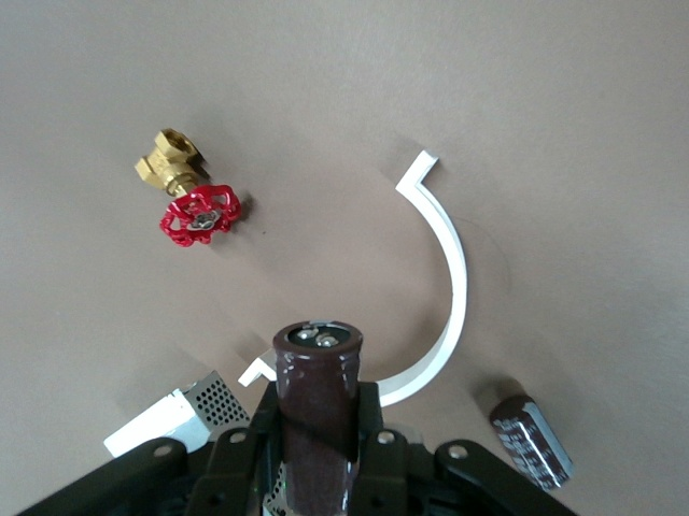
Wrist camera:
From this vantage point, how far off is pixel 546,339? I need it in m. approx. 0.250 m
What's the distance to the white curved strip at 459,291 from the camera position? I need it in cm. approx. 23.5 cm
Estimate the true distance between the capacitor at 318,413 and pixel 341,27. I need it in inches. approx. 8.6 in
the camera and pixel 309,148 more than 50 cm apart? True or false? false
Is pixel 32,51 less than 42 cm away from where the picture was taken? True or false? true
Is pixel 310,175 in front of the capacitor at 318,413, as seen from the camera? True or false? false
